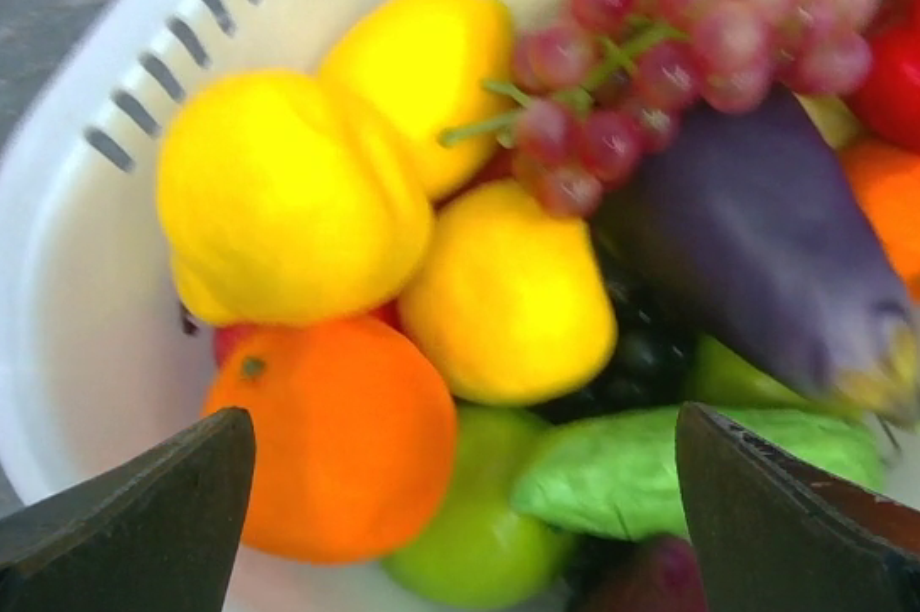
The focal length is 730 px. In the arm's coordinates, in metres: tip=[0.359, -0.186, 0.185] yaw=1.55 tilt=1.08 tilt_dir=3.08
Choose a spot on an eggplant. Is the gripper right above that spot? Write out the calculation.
Eggplant: pixel (736, 225)
Where the gripper would land: (449, 440)
Gap right in the picture: about 0.085 m
Gap up in the picture: about 0.062 m
Picture right, in the arm's axes = (cos(yaw), sin(yaw)) = (cos(1.55), sin(1.55)) = (0.021, 1.000)
Picture up, in the arm's axes = (-sin(yaw), cos(yaw)) = (-1.000, 0.021)
Move = gap right * picture right + gap up * picture up = 0.085 * (0.021, 1.000) + 0.062 * (-1.000, 0.021) = (-0.060, 0.086) m
Target = tip + move = (0.359, -0.186) + (-0.060, 0.086) = (0.299, -0.100) m
Distance to move = sqrt((-0.060)^2 + 0.086^2) = 0.105 m
Lined up (within 0.02 m)? 0.105 >= 0.02, so no
